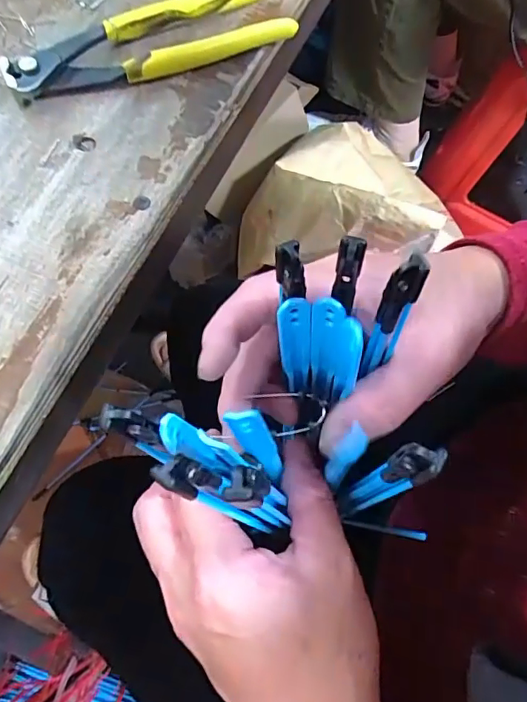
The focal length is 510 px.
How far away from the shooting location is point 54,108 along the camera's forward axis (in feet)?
0.90

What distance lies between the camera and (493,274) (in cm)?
21.6

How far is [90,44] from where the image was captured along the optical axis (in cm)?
27.9

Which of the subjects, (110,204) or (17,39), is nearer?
(110,204)

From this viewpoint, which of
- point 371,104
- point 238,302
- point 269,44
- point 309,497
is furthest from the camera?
point 371,104

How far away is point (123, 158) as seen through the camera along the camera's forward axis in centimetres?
26.5

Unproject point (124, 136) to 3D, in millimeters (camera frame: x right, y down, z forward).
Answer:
(-76, -117, 269)

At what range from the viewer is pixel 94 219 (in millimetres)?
247

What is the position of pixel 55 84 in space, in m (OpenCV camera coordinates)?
(-0.116, -0.149, 0.273)

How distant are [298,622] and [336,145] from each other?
668mm

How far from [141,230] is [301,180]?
1.443ft

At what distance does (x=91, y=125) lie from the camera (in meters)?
0.27

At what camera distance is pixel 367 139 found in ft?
2.77

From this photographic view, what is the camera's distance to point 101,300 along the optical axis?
0.24 m

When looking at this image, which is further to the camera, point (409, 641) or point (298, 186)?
point (298, 186)

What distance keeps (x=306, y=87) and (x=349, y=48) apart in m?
0.11

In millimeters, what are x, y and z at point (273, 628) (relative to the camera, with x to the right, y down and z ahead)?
(3, 92, 180)

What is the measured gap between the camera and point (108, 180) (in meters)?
0.26

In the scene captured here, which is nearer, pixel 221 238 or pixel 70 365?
pixel 70 365

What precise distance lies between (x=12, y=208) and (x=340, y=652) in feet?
0.78

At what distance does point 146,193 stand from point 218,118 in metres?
0.06

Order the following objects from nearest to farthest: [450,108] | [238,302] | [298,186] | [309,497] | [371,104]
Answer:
[238,302] < [309,497] < [298,186] < [371,104] < [450,108]

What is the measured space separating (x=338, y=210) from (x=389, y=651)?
1.585 ft
